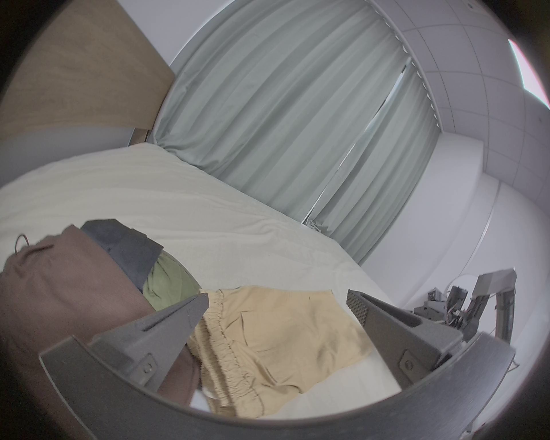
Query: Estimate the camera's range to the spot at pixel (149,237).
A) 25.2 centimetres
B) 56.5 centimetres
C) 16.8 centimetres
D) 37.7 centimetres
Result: A
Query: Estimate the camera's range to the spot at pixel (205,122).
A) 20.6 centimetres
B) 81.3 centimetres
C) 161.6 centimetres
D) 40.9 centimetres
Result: B
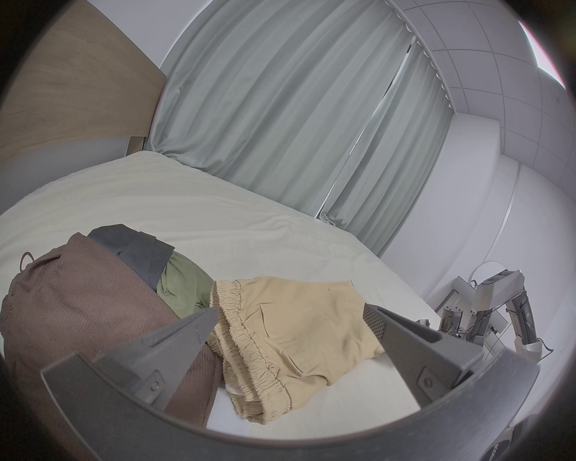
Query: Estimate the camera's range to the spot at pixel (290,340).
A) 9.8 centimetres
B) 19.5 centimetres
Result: B
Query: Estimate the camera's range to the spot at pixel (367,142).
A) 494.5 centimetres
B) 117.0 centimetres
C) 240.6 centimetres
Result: B
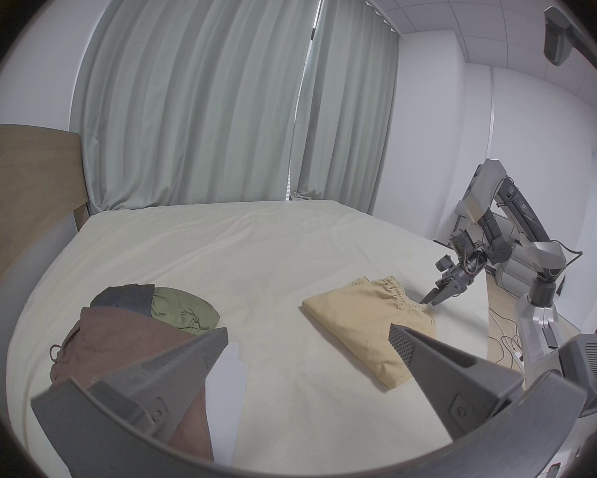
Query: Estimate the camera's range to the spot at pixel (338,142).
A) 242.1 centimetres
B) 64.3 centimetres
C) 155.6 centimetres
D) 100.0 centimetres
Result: C
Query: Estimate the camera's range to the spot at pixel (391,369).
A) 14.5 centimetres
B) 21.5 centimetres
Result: B
